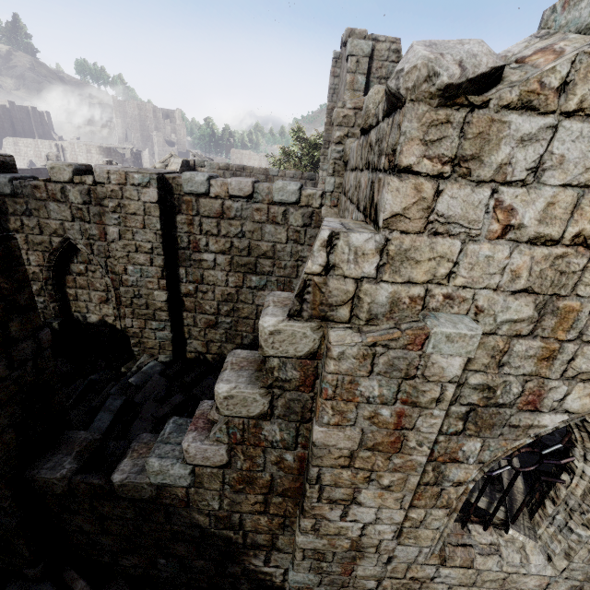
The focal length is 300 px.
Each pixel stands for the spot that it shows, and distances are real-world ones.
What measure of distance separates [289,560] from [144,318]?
22.1 feet

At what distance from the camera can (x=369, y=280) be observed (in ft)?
9.11

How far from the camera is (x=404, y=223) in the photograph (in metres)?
2.55

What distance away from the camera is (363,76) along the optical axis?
948 centimetres

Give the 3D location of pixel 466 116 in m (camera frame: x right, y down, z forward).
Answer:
(1.29, -1.33, 2.21)

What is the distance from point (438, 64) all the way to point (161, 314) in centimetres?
830

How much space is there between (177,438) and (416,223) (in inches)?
168

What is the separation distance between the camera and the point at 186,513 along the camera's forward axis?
14.5 ft

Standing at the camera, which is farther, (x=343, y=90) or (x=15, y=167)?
(x=343, y=90)

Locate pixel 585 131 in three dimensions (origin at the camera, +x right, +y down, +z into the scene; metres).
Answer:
(2.18, -1.23, 2.21)

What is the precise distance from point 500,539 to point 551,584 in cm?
102

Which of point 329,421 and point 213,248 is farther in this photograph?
point 213,248

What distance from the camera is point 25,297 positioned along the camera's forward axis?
400cm

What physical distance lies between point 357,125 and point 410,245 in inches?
191

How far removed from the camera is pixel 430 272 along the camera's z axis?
2721 millimetres

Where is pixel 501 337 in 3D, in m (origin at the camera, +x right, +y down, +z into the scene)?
(2.09, 0.43, 2.99)

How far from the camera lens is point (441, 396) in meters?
2.90

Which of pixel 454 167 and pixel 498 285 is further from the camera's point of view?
pixel 498 285

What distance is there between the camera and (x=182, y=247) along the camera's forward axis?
7.97 metres

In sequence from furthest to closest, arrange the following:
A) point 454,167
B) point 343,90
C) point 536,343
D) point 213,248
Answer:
1. point 343,90
2. point 213,248
3. point 536,343
4. point 454,167

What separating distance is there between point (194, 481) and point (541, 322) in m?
4.63

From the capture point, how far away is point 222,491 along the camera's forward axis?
4.17 meters

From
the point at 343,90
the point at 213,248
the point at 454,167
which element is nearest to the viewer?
the point at 454,167
